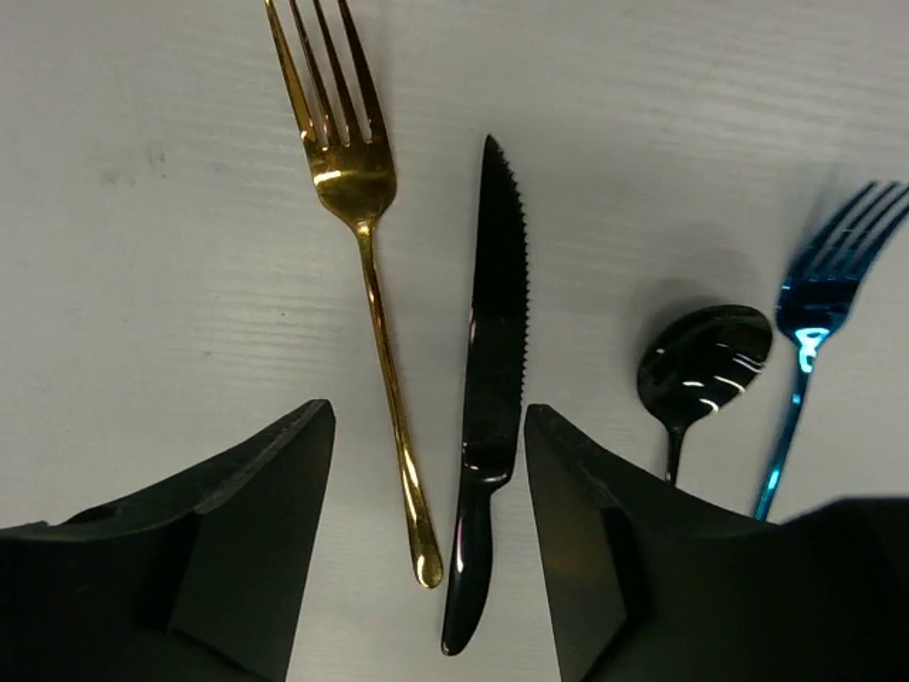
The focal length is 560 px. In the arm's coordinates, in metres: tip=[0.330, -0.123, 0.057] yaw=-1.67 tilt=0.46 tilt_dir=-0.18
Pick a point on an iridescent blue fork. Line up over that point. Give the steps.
Iridescent blue fork: at (825, 276)
Spot straight below the gripper: (428, 352)
Gap right in the image ≈ 0.124 m
Gap up in the image ≈ 0.027 m
Image right, in the arm's axes = (cos(yaw), sin(yaw)) = (cos(-1.67), sin(-1.67)) = (-0.099, -0.995)
Image up, in the arm's axes = (-sin(yaw), cos(yaw)) = (0.995, -0.099)
Move = gap right · image right + gap up · image up = 0.124 · (-0.099, -0.995) + 0.027 · (0.995, -0.099) = (0.015, -0.126) m
Target = tip + move = (0.330, -0.123) + (0.015, -0.126) = (0.345, -0.249) m
Length of the move = √(0.015² + (-0.126)²) = 0.127 m
Lined up before moving (within 0.02 m)? 0.127 ≥ 0.02, so no
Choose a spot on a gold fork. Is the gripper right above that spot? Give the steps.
Gold fork: at (351, 164)
Spot straight below the gripper: (428, 352)
Gap right in the image ≈ -0.021 m
Gap up in the image ≈ 0.060 m
Image right, in the arm's axes = (cos(yaw), sin(yaw)) = (cos(-1.67), sin(-1.67)) = (-0.099, -0.995)
Image up, in the arm's axes = (-sin(yaw), cos(yaw)) = (0.995, -0.099)
Move = gap right · image right + gap up · image up = -0.021 · (-0.099, -0.995) + 0.060 · (0.995, -0.099) = (0.062, 0.015) m
Target = tip + move = (0.330, -0.123) + (0.062, 0.015) = (0.392, -0.108) m
Length of the move = √(0.062² + 0.015²) = 0.064 m
Lined up (within 0.02 m)? 0.064 ≥ 0.02, so no
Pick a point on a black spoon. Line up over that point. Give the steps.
Black spoon: at (705, 358)
Spot straight below the gripper: (428, 352)
Gap right in the image ≈ 0.081 m
Gap up in the image ≈ 0.008 m
Image right, in the arm's axes = (cos(yaw), sin(yaw)) = (cos(-1.67), sin(-1.67)) = (-0.099, -0.995)
Image up, in the arm's axes = (-sin(yaw), cos(yaw)) = (0.995, -0.099)
Move = gap right · image right + gap up · image up = 0.081 · (-0.099, -0.995) + 0.008 · (0.995, -0.099) = (0.000, -0.081) m
Target = tip + move = (0.330, -0.123) + (0.000, -0.081) = (0.330, -0.204) m
Length of the move = √(0.000² + (-0.081)²) = 0.081 m
Lined up before moving (within 0.02 m)? 0.081 ≥ 0.02, so no
